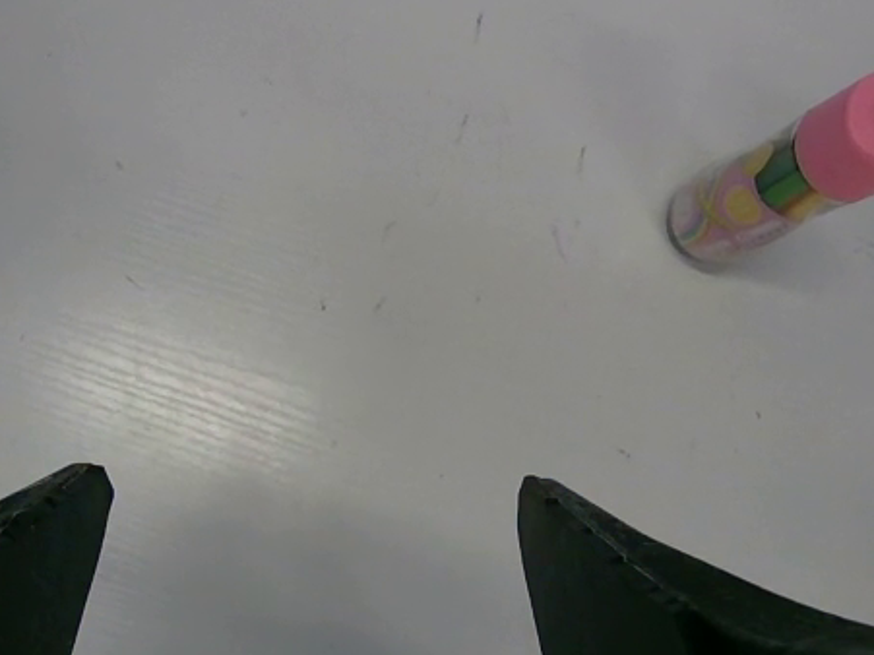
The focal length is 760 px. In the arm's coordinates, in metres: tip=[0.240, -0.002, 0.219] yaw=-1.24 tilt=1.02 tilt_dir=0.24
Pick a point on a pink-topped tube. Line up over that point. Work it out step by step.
Pink-topped tube: at (805, 161)
Going straight down, the gripper lands at: (260, 497)
Offset right in the picture ≈ 0.206 m
Offset up in the picture ≈ 0.132 m
Picture right, in the arm's axes = (cos(yaw), sin(yaw)) = (cos(-1.24), sin(-1.24)) = (0.325, -0.946)
Picture up, in the arm's axes = (-sin(yaw), cos(yaw)) = (0.946, 0.325)
Move = offset right × picture right + offset up × picture up = 0.206 × (0.325, -0.946) + 0.132 × (0.946, 0.325) = (0.192, -0.152) m
Goal = tip + move = (0.240, -0.002) + (0.192, -0.152) = (0.432, -0.154) m
Length of the move = √(0.192² + (-0.152)²) = 0.245 m
Lined up before moving (within 0.02 m)? 0.245 ≥ 0.02, so no
